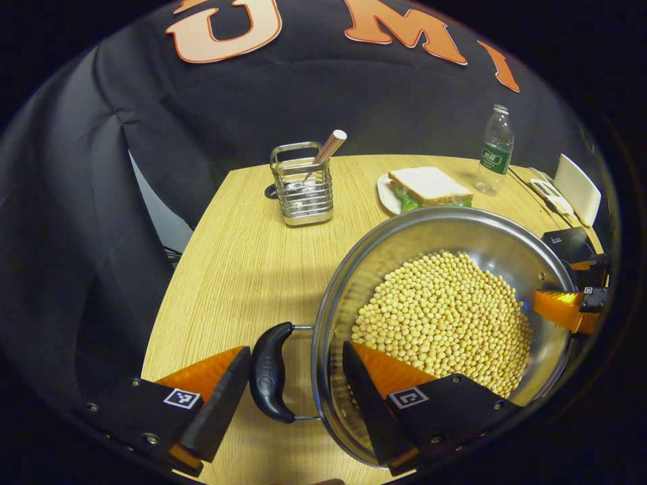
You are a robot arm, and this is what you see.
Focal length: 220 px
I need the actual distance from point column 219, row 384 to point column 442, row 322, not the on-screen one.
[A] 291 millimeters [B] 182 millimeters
[B] 182 millimeters
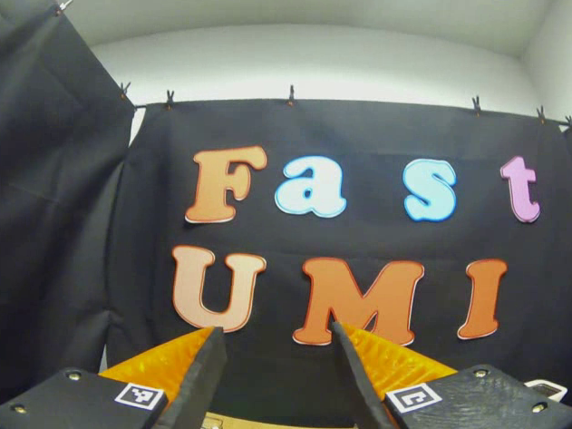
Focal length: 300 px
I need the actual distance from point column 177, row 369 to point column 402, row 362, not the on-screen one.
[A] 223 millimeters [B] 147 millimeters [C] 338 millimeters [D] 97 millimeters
[D] 97 millimeters
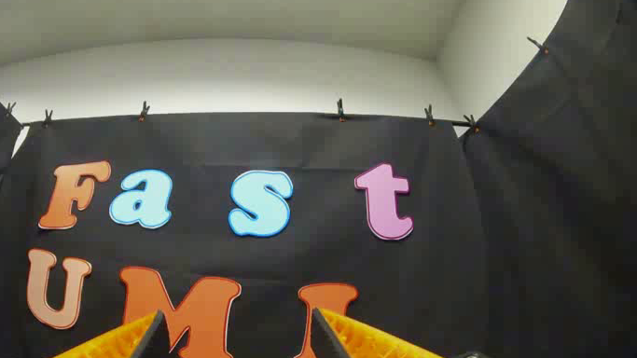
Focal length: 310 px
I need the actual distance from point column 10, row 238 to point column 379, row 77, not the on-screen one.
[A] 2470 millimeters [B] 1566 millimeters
[A] 2470 millimeters
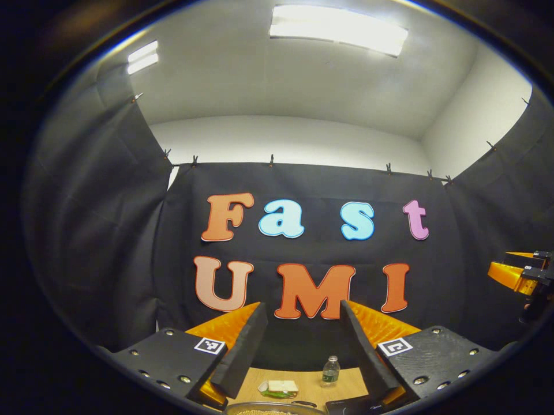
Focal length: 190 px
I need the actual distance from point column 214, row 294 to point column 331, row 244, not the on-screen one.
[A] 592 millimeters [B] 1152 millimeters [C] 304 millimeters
[A] 592 millimeters
